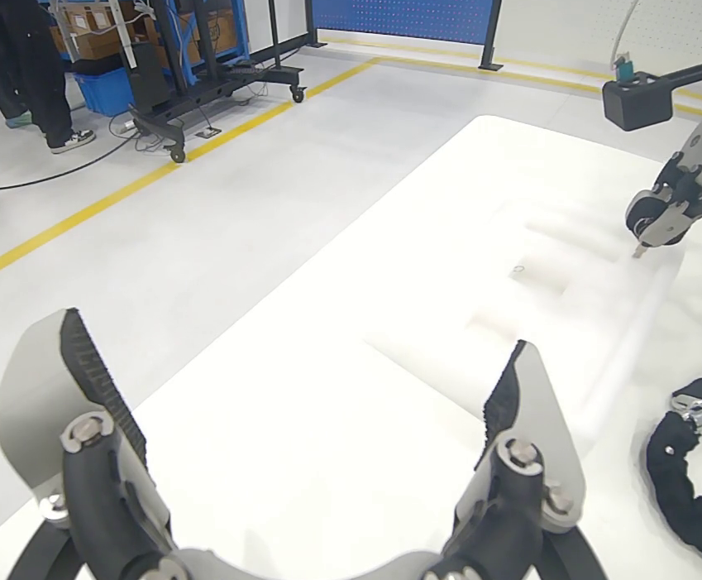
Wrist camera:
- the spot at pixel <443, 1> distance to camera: 2.880 m
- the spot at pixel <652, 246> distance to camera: 0.408 m
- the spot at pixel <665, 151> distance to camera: 2.059 m
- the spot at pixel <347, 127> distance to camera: 2.263 m
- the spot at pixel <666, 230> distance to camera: 0.394 m
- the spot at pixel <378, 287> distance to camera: 0.435 m
